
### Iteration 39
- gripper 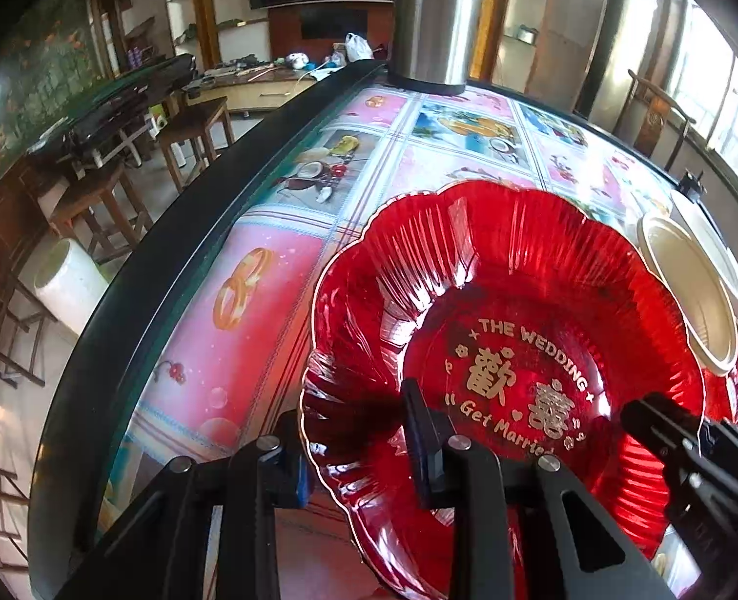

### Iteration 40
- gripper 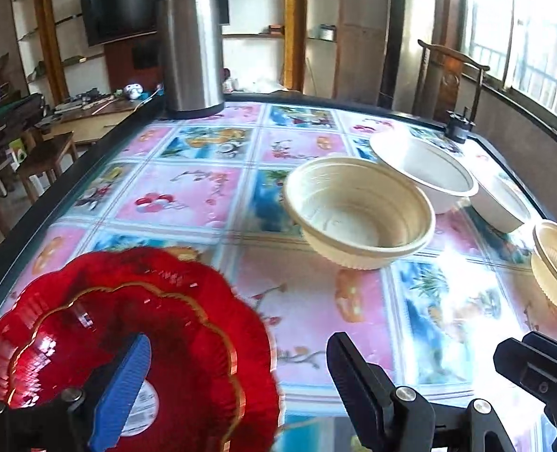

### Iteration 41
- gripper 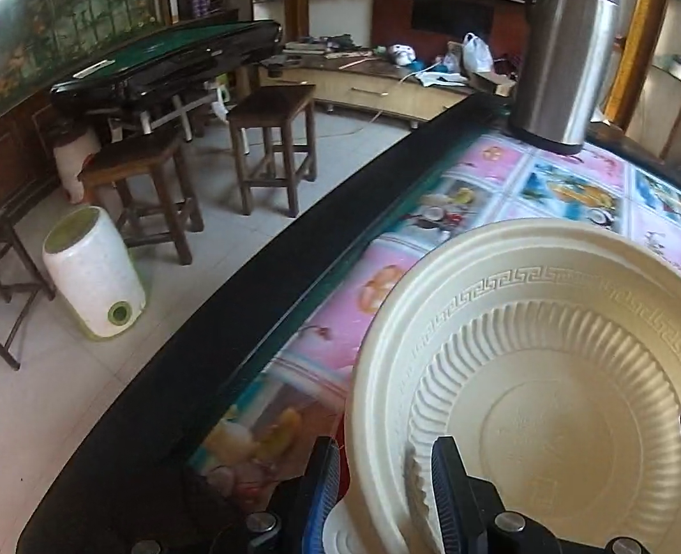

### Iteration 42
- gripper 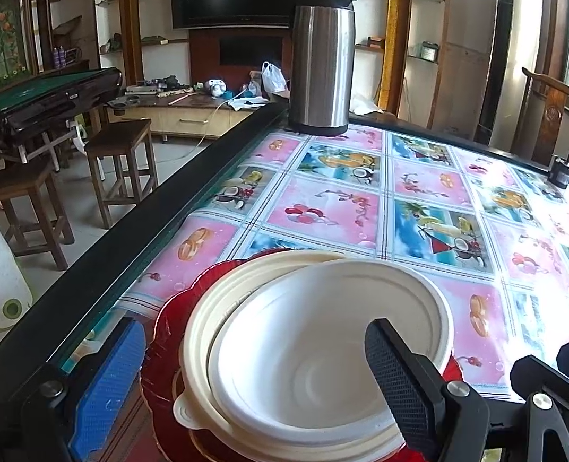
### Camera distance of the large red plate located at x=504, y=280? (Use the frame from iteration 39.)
Approximately 0.163m.

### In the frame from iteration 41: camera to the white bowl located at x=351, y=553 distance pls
It's roughly 0.076m from the lens.

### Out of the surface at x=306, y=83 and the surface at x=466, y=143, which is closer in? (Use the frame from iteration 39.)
The surface at x=466, y=143 is nearer.

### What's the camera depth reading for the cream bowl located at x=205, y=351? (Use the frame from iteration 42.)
It's 0.173m away.

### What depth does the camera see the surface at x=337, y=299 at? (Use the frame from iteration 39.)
About 0.117m.

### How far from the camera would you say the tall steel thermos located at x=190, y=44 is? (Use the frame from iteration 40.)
Roughly 0.446m.

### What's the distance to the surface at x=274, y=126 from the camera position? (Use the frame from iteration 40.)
About 0.499m from the camera.

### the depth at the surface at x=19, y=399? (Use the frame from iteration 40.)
0.107m from the camera.

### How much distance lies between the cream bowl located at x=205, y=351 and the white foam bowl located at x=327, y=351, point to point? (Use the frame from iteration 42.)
Estimated: 0.077m.

